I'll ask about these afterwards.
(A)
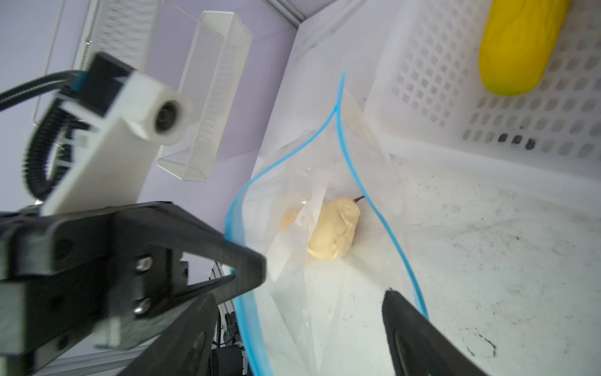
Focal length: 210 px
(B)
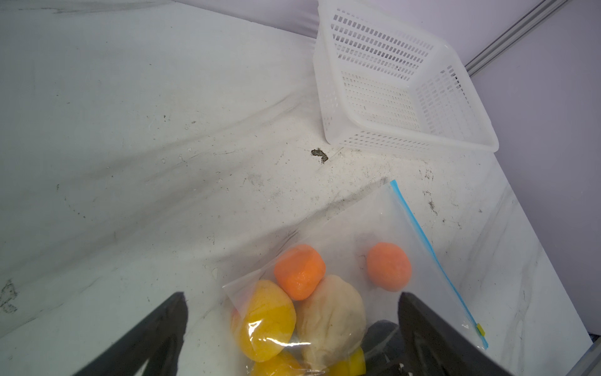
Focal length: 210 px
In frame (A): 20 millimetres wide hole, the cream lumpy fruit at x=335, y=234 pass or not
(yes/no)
no
